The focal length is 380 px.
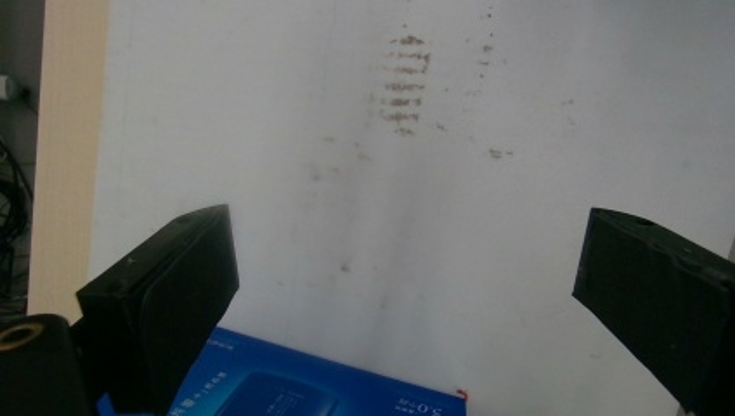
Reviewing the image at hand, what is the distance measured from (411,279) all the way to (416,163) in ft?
0.294

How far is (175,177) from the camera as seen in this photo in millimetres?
325

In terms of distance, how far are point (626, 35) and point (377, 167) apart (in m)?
0.190

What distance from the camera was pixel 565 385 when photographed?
0.910 ft

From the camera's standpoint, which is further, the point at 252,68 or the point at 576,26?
the point at 252,68

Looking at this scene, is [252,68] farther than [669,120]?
Yes

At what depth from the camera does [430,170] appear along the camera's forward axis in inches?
11.10

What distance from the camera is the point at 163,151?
325 millimetres

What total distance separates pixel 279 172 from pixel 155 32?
16.3 cm

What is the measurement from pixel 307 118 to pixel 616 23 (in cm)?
22.5

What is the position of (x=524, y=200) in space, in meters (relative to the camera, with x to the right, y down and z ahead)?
(0.113, -0.006, 0.271)

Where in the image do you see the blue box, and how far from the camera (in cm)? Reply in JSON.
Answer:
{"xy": [302, 390], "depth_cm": 26.8}

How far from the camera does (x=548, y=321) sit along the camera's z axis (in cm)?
27.6

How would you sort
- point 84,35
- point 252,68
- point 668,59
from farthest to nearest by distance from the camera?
point 84,35
point 252,68
point 668,59

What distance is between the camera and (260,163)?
30.8 cm

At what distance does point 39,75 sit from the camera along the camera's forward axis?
1159 mm

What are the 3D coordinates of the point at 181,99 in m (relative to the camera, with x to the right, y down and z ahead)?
(-0.158, -0.092, 0.318)

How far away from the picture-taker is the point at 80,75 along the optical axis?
355mm
